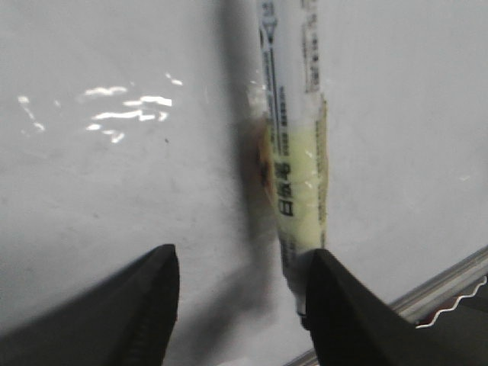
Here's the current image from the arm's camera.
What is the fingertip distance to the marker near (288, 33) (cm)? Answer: 7.1 cm
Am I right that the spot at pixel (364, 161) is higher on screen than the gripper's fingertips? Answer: yes
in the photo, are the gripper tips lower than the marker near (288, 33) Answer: yes
